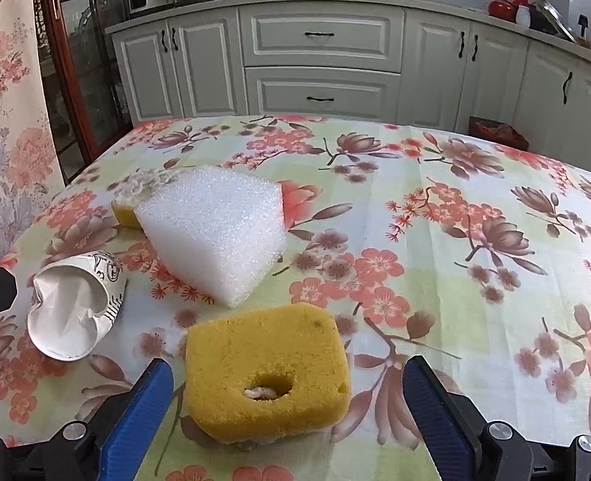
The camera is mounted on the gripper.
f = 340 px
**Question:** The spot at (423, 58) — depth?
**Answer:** 124.8 centimetres

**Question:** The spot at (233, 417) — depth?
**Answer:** 10.9 centimetres

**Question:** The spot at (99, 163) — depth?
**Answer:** 34.8 centimetres

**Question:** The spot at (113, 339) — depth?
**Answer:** 17.1 centimetres

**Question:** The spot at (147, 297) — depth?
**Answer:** 19.4 centimetres

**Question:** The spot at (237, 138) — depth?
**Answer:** 35.6 centimetres

